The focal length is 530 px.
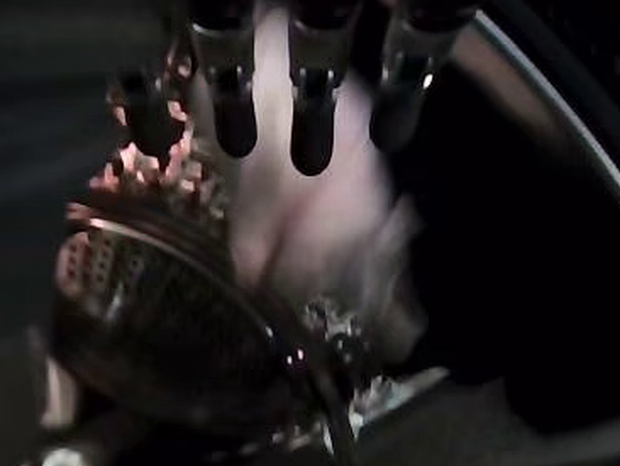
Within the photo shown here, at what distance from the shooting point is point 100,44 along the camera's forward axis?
0.06 m

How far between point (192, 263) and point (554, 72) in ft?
1.24

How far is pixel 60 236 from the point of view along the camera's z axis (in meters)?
0.08

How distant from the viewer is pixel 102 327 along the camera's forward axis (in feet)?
1.75

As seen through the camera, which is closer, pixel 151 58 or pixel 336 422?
pixel 151 58

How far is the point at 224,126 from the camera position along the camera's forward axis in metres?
0.16

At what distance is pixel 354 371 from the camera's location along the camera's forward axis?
0.51 metres

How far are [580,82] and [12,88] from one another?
213mm

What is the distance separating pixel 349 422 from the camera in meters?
0.52

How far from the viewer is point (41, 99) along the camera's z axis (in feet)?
0.21

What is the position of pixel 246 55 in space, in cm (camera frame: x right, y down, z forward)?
(-1.6, -4.3, 13.4)

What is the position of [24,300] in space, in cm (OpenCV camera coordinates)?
(-4.7, 1.1, 8.3)

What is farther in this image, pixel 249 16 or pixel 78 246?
pixel 78 246

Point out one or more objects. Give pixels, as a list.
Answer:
- pale cloth [317, 227]

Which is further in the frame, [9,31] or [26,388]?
[26,388]

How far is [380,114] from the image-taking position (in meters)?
0.14

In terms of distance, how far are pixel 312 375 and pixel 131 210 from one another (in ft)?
0.80
